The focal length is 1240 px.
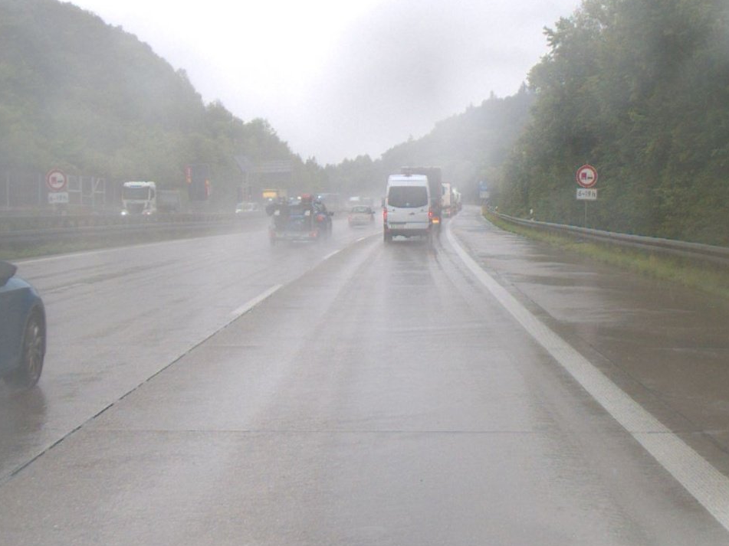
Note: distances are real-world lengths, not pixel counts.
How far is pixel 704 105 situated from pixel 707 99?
8.15 feet

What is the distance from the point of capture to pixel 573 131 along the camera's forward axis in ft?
144

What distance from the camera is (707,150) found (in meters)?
38.2

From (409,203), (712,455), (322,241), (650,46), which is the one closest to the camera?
(712,455)

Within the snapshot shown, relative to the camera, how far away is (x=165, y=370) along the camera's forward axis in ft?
37.1

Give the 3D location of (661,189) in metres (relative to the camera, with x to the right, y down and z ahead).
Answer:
(11.27, -3.02, 46.42)

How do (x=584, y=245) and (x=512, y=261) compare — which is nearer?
(x=584, y=245)

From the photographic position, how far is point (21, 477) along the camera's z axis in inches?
274

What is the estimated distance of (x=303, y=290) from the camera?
21279 millimetres

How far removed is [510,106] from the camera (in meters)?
44.1

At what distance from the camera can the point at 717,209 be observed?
118ft

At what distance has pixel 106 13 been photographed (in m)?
44.5

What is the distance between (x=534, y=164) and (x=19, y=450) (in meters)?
37.7

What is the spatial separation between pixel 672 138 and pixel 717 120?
7.12 metres

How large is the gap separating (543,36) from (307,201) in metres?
10.1

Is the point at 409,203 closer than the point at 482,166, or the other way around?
the point at 482,166

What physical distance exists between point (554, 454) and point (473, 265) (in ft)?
123

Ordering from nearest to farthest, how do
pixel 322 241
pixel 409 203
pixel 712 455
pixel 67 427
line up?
pixel 712 455 → pixel 67 427 → pixel 322 241 → pixel 409 203

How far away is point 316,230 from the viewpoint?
142ft

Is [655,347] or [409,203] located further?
[409,203]

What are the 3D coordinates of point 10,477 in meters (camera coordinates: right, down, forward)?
(-1.99, 1.09, 7.14)

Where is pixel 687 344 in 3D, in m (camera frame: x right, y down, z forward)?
(11.45, 2.40, 43.46)

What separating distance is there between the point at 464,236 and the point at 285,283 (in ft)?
72.8
